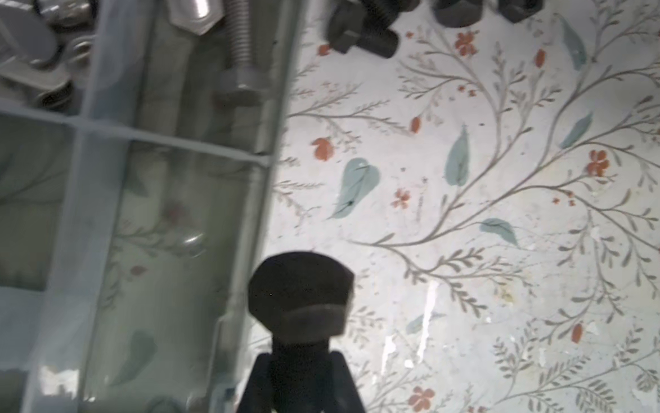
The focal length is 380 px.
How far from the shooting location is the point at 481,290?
22.7 cm

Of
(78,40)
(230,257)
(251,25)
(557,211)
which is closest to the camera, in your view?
(78,40)

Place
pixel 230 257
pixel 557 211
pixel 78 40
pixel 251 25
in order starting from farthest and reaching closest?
pixel 557 211 > pixel 230 257 > pixel 251 25 > pixel 78 40

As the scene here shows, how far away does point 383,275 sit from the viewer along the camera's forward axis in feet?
0.689

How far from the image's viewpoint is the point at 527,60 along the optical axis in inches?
8.59

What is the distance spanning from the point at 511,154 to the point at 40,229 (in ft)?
0.798

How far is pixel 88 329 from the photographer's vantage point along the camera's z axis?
171 mm

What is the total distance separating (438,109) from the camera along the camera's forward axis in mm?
207

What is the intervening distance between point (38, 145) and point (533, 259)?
26.3 cm

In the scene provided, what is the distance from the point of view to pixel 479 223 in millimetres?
222

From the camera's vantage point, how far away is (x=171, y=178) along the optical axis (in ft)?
0.572

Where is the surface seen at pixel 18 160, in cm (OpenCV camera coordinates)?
(-13.9, -1.9, 15.6)

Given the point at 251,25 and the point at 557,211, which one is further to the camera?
the point at 557,211

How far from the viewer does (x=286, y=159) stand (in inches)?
7.43

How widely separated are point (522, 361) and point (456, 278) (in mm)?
63

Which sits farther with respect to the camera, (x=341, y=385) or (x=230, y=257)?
(x=230, y=257)

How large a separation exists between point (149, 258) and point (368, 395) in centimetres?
13.2

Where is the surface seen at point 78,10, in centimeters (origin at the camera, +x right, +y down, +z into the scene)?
(-9.8, -7.1, 13.1)

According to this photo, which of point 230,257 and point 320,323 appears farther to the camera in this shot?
point 230,257

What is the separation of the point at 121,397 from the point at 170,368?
25 mm

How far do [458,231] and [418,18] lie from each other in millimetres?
110

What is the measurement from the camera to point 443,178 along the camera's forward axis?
0.213 metres

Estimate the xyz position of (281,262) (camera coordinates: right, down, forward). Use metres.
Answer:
(-0.011, 0.011, 0.087)
